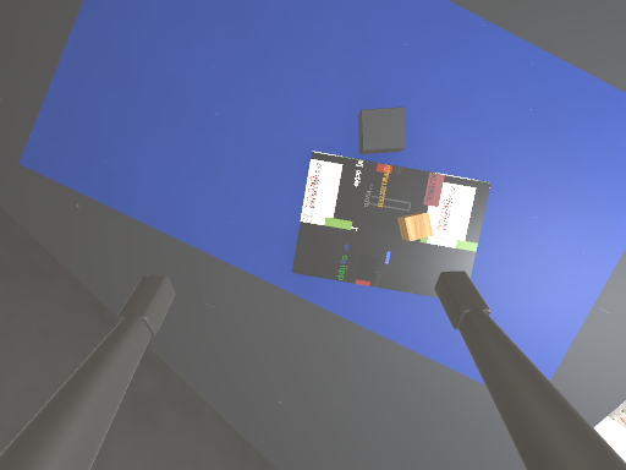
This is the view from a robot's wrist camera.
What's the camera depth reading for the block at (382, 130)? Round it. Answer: 29cm, roughly.
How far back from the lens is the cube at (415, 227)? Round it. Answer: Maybe 29cm.
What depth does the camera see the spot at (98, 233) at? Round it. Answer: Around 33cm.
